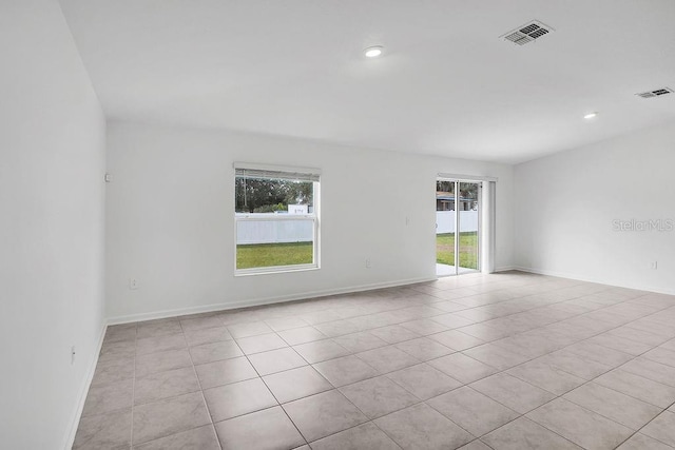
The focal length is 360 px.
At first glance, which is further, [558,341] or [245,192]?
[245,192]

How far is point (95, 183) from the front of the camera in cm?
312

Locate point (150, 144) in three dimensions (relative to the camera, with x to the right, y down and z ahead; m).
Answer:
(-2.14, -0.92, 4.07)

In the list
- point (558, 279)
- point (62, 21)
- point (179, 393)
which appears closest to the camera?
point (62, 21)

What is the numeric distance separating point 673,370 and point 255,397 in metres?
3.31

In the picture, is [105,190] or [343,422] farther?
[105,190]

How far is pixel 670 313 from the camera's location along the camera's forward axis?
14.6ft

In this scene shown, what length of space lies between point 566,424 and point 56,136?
3.23 m

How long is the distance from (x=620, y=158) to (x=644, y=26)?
3982 millimetres

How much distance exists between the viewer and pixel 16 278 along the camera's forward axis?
48.1 inches

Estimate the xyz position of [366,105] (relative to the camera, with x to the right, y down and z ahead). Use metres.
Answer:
(0.32, -1.33, 3.98)

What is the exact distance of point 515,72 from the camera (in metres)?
3.45

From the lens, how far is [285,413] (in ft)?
7.36

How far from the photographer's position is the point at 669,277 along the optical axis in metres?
5.42

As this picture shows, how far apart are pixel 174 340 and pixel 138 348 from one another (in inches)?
12.1

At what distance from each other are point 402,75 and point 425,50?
0.43m

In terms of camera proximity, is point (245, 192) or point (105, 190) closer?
point (105, 190)

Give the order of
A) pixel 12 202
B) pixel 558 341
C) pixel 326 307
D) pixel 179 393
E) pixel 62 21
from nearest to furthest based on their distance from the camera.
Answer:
pixel 12 202, pixel 62 21, pixel 179 393, pixel 558 341, pixel 326 307

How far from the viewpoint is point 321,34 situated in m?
2.48

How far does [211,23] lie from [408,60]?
162 centimetres

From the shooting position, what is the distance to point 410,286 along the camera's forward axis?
598cm

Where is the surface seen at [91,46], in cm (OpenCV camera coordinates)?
(-165, -120, 239)

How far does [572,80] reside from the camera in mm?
3701
